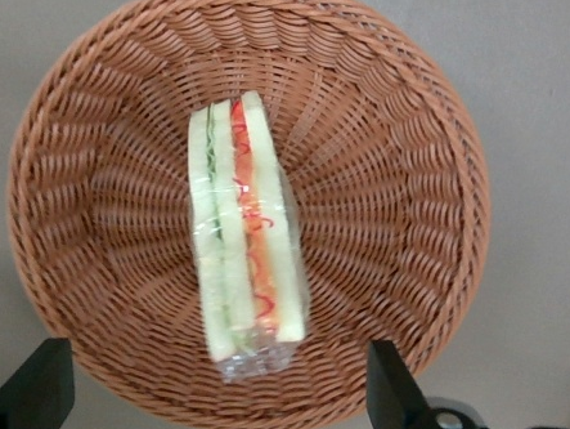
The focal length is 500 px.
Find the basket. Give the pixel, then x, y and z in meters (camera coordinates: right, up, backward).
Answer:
(103, 129), at (-0.121, 0.056, -0.323)

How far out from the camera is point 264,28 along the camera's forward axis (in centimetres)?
28.6

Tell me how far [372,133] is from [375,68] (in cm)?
5.0

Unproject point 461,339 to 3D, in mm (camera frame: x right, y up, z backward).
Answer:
(132, -93, -387)

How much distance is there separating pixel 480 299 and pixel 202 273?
0.225 metres

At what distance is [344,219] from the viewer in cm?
33.8

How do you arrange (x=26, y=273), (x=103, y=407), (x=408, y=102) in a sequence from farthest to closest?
(x=103, y=407) > (x=26, y=273) > (x=408, y=102)

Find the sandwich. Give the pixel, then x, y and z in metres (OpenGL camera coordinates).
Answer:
(246, 233), at (-0.020, -0.010, -0.255)

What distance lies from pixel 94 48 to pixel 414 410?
0.242 metres

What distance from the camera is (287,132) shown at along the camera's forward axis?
1.057 feet

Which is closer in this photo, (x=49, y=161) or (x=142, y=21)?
(x=142, y=21)

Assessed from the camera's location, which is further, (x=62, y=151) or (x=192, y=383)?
(x=192, y=383)

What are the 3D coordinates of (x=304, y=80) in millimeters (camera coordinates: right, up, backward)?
(12, 85, -314)

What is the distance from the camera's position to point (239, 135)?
0.277 m

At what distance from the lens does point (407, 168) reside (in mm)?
330

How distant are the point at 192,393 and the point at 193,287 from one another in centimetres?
7.4

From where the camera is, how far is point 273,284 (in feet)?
0.808

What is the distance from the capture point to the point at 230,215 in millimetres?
260

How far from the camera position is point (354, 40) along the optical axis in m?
0.271
